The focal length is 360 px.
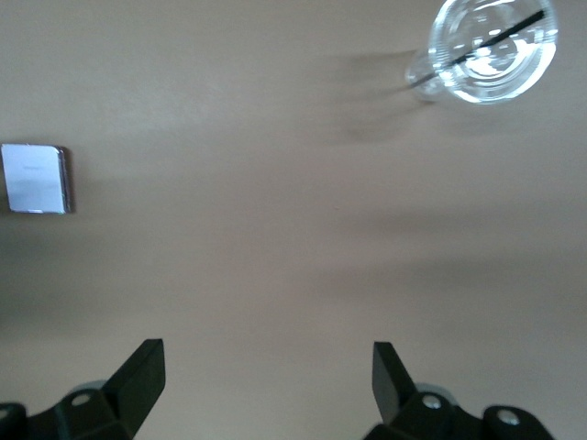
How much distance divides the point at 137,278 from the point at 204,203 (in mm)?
146

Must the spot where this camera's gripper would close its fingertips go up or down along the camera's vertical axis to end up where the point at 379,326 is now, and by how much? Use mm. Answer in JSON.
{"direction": "down", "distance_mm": 87}

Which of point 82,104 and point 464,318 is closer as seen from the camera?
point 82,104

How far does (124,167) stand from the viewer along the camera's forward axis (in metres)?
0.458

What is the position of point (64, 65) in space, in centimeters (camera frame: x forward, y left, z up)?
(43.4, 28.6, 19.3)

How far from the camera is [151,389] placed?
13.7cm

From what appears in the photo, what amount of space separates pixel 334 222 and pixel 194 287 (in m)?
0.212

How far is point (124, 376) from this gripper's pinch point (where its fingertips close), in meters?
0.065

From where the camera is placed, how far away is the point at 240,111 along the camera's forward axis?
1.438 ft

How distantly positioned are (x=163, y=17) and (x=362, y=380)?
54.7 centimetres

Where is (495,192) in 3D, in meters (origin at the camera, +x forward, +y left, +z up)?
(0.451, -0.255, 0.038)

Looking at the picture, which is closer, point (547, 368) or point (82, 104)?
point (82, 104)

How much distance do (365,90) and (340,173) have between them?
105 millimetres

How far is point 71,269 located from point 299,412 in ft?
1.273

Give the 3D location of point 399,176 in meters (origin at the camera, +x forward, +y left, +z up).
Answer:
(0.450, -0.131, 0.057)

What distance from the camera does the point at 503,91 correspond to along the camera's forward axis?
294 mm

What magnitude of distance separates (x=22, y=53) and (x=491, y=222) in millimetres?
626

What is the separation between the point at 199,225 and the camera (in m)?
0.471

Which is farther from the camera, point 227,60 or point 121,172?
point 121,172

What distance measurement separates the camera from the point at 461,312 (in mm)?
486

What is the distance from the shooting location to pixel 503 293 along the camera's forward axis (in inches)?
18.84

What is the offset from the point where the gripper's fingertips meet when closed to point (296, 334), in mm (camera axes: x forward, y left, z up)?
(337, -12, -99)

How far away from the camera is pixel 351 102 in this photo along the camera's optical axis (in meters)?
0.433

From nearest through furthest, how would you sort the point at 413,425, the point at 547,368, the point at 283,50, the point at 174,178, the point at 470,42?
the point at 413,425
the point at 470,42
the point at 283,50
the point at 174,178
the point at 547,368

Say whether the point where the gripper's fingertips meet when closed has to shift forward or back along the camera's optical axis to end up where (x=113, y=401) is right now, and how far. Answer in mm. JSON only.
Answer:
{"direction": "back", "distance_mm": 51}

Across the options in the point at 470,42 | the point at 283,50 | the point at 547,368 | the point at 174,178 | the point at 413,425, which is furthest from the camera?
the point at 547,368

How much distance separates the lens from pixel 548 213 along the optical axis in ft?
1.490
